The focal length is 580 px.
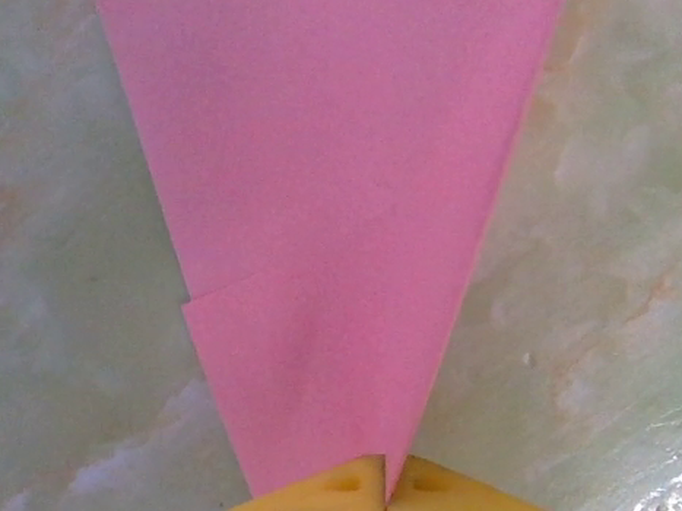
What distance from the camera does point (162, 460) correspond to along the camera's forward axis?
113mm

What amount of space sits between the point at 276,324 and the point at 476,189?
0.152 ft

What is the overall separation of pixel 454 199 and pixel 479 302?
2.0 centimetres

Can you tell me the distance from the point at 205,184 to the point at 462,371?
0.203 ft

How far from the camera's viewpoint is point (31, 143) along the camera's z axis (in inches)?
4.82

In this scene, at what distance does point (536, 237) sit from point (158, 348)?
76 millimetres

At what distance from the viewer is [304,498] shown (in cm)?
7.5

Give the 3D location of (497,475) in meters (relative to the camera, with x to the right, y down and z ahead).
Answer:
(0.029, 0.041, 0.104)

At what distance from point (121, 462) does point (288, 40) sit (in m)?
0.09

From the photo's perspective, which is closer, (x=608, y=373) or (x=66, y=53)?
(x=608, y=373)

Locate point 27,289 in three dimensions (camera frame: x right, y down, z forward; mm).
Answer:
(-63, 7, 120)

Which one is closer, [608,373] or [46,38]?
[608,373]

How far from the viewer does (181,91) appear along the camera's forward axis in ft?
0.39

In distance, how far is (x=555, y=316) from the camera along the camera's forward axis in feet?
0.34

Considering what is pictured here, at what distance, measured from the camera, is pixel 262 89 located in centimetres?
11.5

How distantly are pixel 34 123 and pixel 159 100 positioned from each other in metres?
0.03

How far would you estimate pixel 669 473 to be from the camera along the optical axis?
99 mm

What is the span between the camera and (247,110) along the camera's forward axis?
116 millimetres

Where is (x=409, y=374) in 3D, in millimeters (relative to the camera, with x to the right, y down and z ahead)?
(13, 22, 107)

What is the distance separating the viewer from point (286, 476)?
109mm
